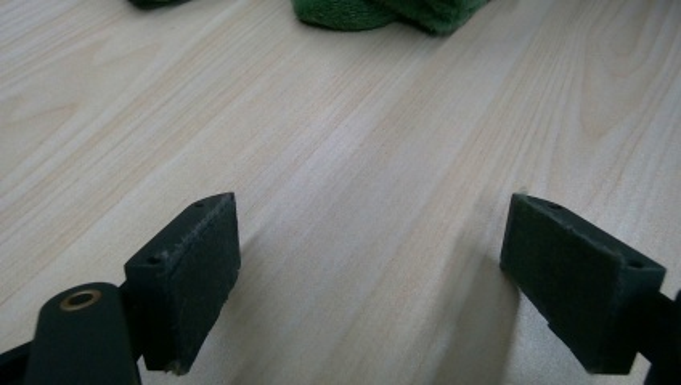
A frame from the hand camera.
Of point <537, 244> and the pale wooden table at <362, 130>, the more distant from the viewpoint is the pale wooden table at <362, 130>.
Measured from the camera, the closer of point <534, 121> and point <548, 247> is point <548, 247>.
The camera sees point <187, 332> at a depth of 6.2cm.
